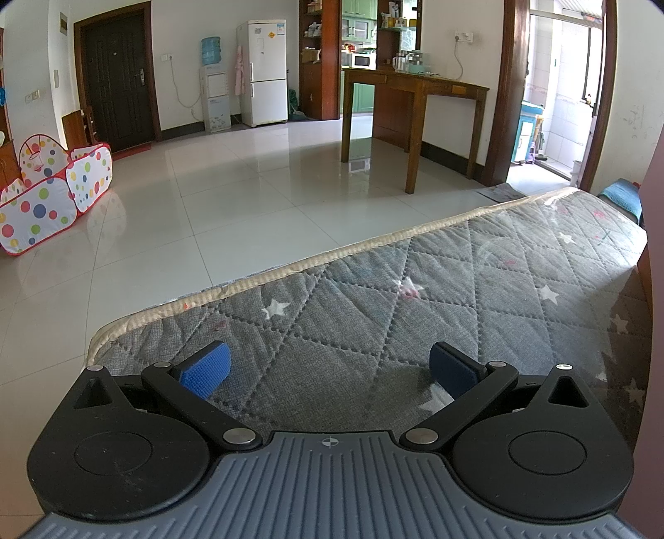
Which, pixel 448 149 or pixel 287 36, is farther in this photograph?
pixel 287 36

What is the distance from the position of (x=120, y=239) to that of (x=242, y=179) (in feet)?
3.188

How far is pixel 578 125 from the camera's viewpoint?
9.033 feet

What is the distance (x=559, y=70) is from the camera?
2.634 metres

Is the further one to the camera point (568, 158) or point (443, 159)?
point (568, 158)

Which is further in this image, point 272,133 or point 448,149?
point 272,133

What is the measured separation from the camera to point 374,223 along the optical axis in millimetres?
1629

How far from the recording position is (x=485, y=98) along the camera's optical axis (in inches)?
72.88

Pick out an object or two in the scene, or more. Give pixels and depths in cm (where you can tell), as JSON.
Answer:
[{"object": "wooden table", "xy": [415, 108], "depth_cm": 152.7}, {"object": "dark door", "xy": [118, 79], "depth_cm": 277.5}, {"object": "water dispenser", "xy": [214, 89]}, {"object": "quilt", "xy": [374, 315], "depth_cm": 18.4}, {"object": "spotted play tent", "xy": [49, 194]}, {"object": "tiled floor", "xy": [232, 199], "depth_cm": 184.9}]

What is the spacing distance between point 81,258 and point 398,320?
72.74 inches

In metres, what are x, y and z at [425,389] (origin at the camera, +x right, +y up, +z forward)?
(0.048, -0.060, 0.143)

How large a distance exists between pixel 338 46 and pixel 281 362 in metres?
4.520

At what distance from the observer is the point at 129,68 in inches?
109.18

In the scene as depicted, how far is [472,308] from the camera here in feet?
0.619

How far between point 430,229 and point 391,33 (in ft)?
11.221

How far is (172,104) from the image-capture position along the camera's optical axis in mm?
3282

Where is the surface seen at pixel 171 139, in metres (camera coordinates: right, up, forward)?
(-2.083, 1.721, 3.413)

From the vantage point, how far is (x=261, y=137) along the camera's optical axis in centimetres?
308.4
